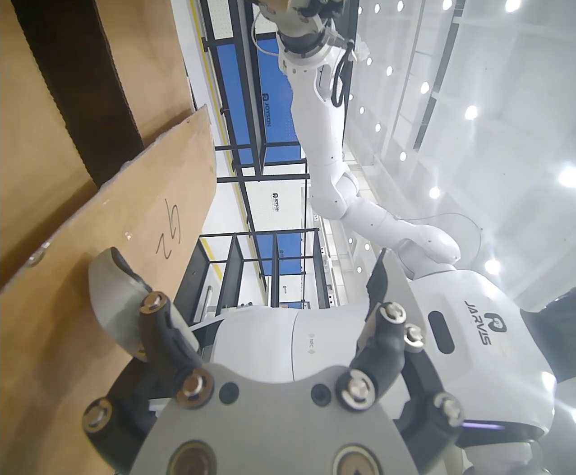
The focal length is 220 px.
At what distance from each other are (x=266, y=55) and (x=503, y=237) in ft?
14.112

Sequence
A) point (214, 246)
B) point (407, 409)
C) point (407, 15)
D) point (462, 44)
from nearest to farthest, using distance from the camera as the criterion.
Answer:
1. point (407, 409)
2. point (214, 246)
3. point (462, 44)
4. point (407, 15)

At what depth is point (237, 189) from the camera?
3219 mm

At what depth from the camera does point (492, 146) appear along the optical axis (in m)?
3.364

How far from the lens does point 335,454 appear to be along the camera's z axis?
0.045m

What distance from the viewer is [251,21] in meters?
0.820

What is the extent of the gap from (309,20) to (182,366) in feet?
1.023

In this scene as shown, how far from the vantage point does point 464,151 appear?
3793mm

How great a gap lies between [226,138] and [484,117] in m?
4.042

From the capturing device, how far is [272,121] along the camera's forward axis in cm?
272.7

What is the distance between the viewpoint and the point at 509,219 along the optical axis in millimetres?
3295

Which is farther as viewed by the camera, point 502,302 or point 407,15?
point 407,15

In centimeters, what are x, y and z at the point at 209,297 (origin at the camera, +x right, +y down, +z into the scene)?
(-75.1, 57.6, 200.1)

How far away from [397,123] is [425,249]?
18.028ft

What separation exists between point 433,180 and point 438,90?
1633 mm

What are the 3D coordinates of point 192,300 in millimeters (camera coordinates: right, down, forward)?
(-763, 504, 1665)

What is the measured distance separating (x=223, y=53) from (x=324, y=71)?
2.628 m

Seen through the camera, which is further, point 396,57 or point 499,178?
point 396,57

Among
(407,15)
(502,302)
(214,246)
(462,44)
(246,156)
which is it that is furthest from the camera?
(407,15)

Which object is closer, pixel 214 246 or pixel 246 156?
pixel 214 246

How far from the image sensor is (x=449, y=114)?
3886mm

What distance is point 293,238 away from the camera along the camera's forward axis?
12.152ft

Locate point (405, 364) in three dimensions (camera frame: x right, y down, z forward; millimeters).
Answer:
(41, 44, 74)
